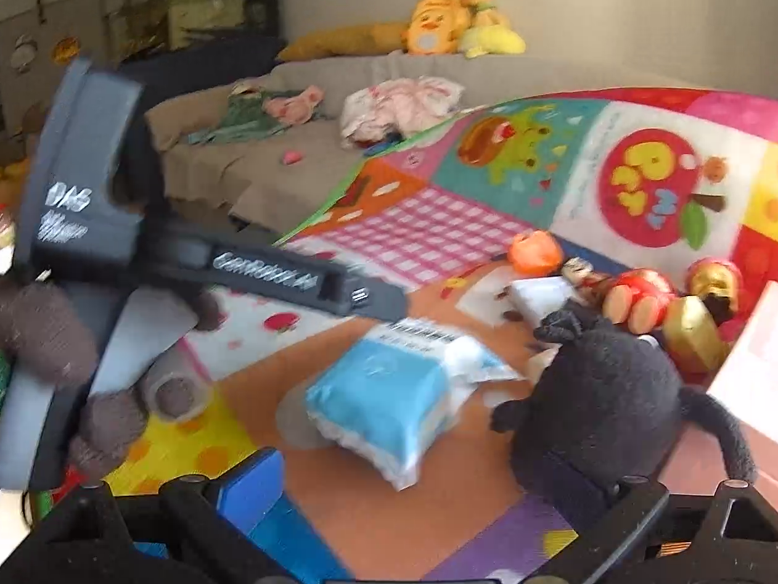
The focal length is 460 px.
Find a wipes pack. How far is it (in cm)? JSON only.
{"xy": [396, 390], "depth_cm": 24.5}
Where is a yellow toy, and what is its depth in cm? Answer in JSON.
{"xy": [437, 26], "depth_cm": 133.9}
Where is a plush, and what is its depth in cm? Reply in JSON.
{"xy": [382, 37], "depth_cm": 145.1}
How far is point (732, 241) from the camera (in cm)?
36.1
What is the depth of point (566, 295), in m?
0.381
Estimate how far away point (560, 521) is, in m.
0.224
